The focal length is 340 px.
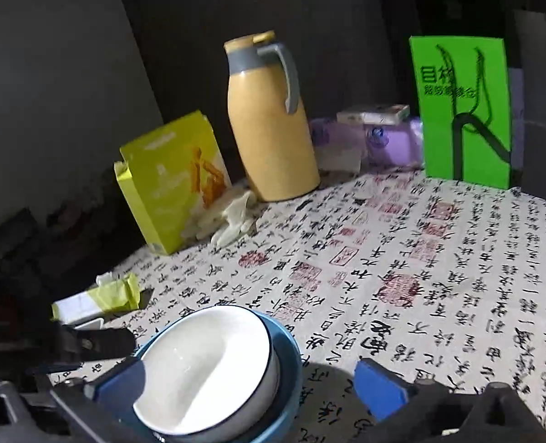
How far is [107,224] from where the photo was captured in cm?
188.3

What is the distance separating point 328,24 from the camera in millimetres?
2548

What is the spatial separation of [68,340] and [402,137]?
676 millimetres

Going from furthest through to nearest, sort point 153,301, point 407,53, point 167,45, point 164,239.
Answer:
point 407,53, point 167,45, point 164,239, point 153,301

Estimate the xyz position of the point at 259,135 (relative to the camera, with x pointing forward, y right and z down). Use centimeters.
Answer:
(60.9, -2.3, -15.8)

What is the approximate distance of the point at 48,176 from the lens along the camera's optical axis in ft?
6.838

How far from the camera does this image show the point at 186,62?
289.0 centimetres

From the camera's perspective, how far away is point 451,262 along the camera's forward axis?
0.393 m

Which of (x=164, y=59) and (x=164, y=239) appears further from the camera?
(x=164, y=59)

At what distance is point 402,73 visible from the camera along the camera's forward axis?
343.3 cm

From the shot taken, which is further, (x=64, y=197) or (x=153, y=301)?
(x=64, y=197)

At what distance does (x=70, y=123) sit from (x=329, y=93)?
7.123 feet

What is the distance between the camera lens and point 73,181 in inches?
88.45

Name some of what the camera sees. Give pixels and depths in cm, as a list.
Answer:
- opened yellow-green snack box (173, 181): 57.6 cm
- white bowl (205, 363): 27.8 cm
- green paper bag (462, 113): 52.8 cm
- yellow thermos jug (268, 126): 59.7 cm

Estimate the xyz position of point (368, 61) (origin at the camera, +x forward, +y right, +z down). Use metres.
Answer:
(2.720, 0.857, -1.466)

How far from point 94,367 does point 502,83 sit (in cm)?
76.2

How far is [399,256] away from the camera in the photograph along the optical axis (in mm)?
428

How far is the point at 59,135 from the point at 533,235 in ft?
8.836
